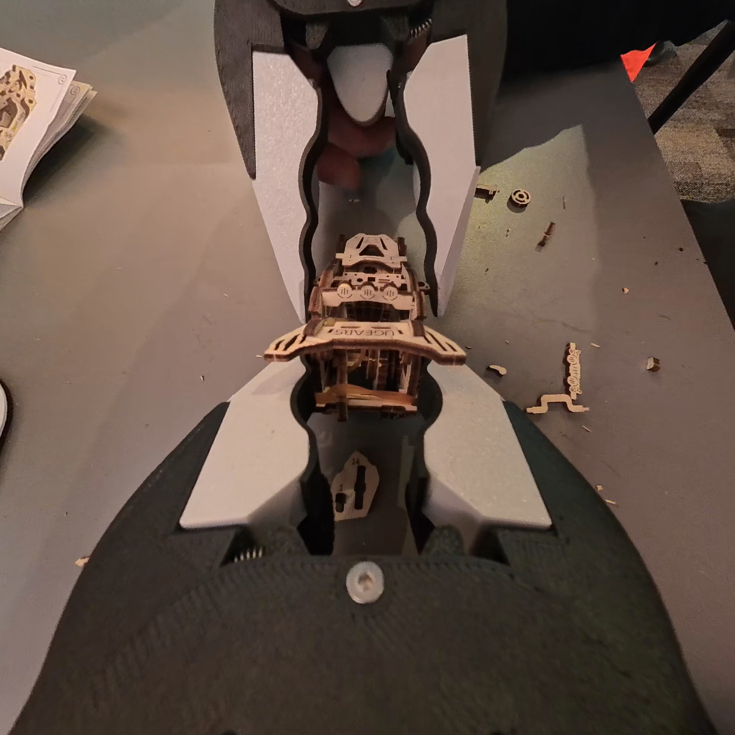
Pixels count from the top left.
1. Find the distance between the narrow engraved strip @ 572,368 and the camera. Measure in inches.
It's about 6.5 inches away.
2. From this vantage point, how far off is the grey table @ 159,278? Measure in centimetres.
Estimated at 17.5 centimetres.
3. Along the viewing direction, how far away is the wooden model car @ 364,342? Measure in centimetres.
The camera is 9.6 centimetres from the wooden model car @ 364,342.
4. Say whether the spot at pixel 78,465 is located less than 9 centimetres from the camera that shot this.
no
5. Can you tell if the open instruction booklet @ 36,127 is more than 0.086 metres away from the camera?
yes
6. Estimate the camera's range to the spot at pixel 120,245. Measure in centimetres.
It's about 18.1 centimetres away.
